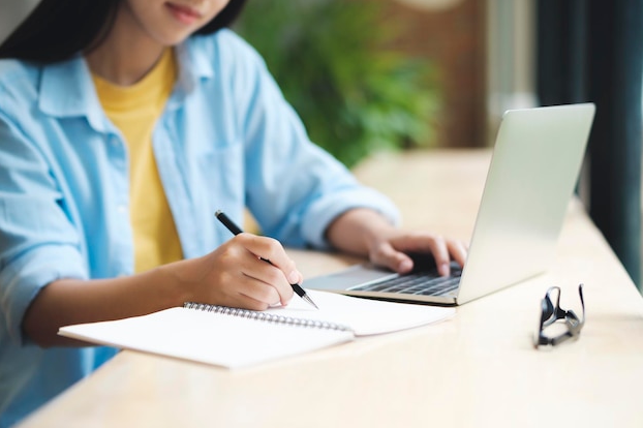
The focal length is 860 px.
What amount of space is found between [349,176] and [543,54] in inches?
93.8

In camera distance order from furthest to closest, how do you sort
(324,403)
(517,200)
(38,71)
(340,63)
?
(340,63), (38,71), (517,200), (324,403)

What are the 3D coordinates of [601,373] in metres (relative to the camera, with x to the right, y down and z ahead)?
(0.24, 0.14, 0.73)

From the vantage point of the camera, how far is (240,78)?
1.57m

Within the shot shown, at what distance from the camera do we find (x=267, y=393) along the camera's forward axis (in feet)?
2.26

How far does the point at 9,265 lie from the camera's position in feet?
3.62

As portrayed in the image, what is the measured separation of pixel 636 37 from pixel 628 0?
0.08 m

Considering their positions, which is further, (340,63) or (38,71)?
(340,63)

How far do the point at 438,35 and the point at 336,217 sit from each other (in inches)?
169

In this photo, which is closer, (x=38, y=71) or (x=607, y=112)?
(x=38, y=71)

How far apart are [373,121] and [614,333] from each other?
3935 mm

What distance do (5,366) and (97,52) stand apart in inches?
20.8

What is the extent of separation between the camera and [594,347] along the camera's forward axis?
0.81 m

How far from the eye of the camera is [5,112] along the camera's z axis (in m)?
1.23

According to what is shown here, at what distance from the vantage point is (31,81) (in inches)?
51.4

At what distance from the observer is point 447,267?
1.15m

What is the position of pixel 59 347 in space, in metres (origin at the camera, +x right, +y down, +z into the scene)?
(-0.39, 0.20, 1.27)

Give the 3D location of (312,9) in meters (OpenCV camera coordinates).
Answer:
(-0.05, -1.19, 5.02)

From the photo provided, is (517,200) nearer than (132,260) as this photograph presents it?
Yes

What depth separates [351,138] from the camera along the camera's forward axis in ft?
15.7

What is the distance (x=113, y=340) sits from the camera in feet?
2.62

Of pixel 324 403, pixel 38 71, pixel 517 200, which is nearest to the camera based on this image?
pixel 324 403

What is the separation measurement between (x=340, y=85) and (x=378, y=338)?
4046 mm
